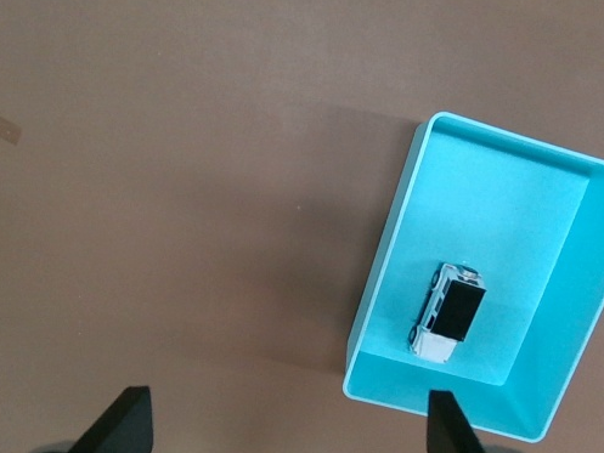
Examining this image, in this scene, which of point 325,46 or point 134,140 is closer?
point 325,46

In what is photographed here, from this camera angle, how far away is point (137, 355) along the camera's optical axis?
625 millimetres

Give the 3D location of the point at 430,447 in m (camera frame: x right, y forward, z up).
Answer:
(0.039, 0.140, -0.067)

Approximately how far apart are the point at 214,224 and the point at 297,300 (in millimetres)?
141

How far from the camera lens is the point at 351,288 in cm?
59.2

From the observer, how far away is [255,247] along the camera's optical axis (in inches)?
23.03

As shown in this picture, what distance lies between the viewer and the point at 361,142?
55.1 cm

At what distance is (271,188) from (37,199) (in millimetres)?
286

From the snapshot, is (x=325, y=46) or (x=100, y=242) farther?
(x=100, y=242)

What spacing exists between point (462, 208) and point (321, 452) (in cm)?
38.5

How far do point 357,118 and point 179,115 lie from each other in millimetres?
207

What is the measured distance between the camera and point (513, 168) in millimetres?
546

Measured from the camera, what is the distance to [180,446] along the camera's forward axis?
655mm

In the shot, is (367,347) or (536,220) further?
(367,347)

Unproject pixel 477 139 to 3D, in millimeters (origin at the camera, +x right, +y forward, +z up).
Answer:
(201, 530, 100)

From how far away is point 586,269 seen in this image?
0.510 meters

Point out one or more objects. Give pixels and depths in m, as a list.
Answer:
- cyan bin (389, 236): 0.497 m

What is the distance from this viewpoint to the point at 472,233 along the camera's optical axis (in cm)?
56.7
